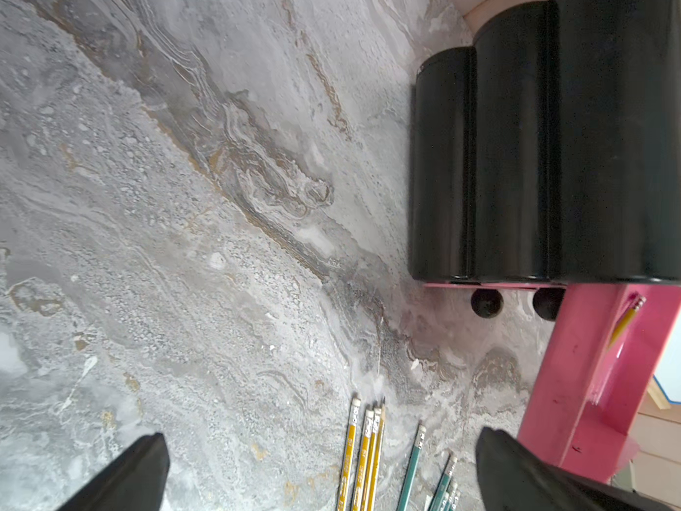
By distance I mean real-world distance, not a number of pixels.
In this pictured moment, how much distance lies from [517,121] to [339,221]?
0.484 feet

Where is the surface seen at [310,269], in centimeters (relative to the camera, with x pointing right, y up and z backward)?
(-2.5, -1.0, -25.8)

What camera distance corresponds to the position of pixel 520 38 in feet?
0.817

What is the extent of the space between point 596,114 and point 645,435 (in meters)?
0.762

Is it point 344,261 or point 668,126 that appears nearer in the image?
point 668,126

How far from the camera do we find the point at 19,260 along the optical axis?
15.4 cm

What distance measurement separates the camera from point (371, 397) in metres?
0.291

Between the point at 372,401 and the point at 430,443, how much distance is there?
95 mm

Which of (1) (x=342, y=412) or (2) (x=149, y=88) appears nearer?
(2) (x=149, y=88)

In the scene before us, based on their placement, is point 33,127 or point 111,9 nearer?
point 33,127

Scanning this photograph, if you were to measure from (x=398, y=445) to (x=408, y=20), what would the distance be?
389mm

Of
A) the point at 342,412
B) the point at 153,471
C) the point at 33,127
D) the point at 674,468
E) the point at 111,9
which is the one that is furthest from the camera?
the point at 674,468

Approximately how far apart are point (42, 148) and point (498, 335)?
1.497ft

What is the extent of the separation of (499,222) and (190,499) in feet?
0.885

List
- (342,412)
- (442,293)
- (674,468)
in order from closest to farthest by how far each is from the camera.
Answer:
(342,412)
(442,293)
(674,468)

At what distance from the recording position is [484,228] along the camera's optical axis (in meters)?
0.256

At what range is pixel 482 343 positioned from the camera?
0.399 meters

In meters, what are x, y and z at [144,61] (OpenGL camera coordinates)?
(-0.117, 0.109, -0.191)

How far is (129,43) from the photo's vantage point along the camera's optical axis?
0.613 ft

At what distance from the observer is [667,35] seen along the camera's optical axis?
200 millimetres

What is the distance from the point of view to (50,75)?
0.164 m

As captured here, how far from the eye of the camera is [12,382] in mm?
150

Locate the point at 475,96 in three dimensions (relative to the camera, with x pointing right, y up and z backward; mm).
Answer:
(109, 122, -278)
